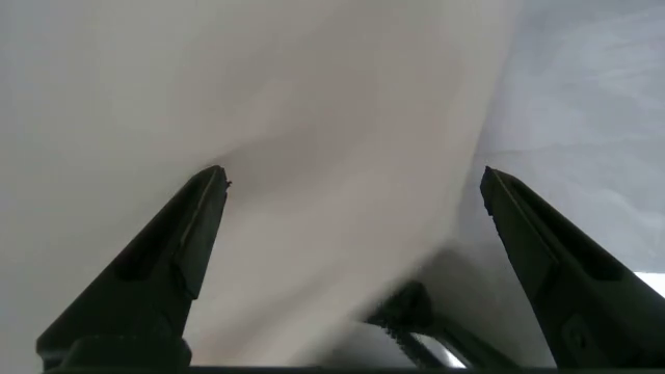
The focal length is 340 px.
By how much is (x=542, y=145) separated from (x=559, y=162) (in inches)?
1.51

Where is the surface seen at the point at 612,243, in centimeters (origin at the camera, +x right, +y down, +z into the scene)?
(44.9, 9.2, 53.8)

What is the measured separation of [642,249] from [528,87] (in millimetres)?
309

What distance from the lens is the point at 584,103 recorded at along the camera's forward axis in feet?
1.78

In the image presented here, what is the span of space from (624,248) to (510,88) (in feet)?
1.03

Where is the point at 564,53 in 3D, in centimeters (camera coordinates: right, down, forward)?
(37.8, -21.5, 54.5)

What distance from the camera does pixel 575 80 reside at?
1.788ft

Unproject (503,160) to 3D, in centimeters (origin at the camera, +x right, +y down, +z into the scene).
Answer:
(31.8, -4.7, 62.5)

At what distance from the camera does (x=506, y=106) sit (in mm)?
611

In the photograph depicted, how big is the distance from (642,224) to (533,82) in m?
0.28

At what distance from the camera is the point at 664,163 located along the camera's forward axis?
0.50m

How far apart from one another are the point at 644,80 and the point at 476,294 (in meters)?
0.45

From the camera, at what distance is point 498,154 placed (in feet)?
2.07

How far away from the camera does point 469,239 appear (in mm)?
657

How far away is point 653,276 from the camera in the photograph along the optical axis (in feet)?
1.66

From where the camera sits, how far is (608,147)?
0.54 m

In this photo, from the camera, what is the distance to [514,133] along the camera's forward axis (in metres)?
0.61

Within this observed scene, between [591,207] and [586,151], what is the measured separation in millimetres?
93
